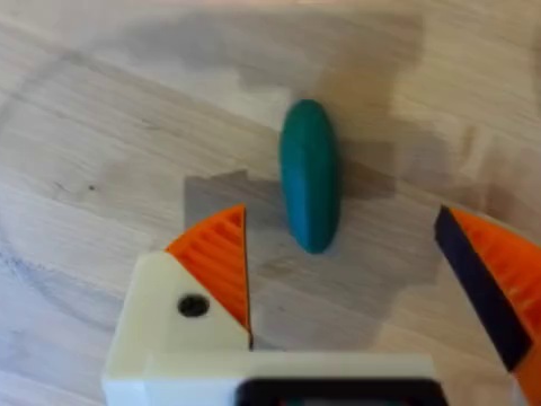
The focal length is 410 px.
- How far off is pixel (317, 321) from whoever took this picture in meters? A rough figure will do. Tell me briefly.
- 0.28 meters.
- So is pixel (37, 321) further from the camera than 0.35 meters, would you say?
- No
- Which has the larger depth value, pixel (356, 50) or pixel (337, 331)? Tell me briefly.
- Pixel (337, 331) sits farther back.
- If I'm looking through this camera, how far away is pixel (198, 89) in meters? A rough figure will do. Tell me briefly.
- Maybe 0.24 meters.
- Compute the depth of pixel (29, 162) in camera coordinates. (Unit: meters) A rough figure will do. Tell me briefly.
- Close to 0.24 meters.
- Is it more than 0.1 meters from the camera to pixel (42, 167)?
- Yes
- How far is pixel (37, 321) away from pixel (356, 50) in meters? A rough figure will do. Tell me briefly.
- approx 0.27 meters
